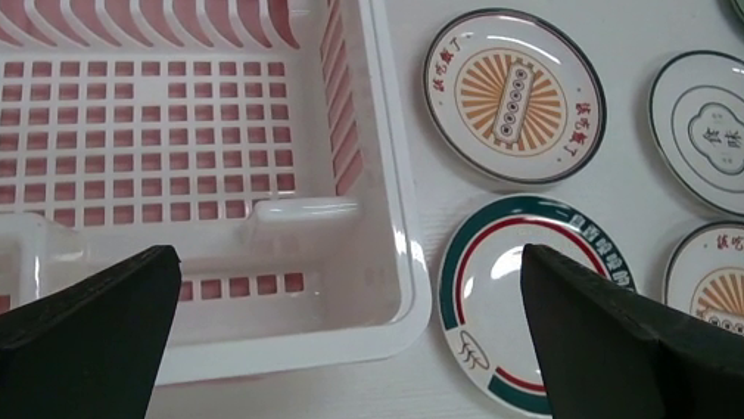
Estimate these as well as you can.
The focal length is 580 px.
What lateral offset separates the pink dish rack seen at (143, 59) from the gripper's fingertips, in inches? left 6.8 inches
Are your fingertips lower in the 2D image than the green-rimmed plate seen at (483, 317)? no
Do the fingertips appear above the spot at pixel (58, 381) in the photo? yes
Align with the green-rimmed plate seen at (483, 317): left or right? right
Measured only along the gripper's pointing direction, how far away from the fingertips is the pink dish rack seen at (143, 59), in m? 0.291 meters
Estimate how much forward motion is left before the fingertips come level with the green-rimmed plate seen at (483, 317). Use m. 0.133 meters
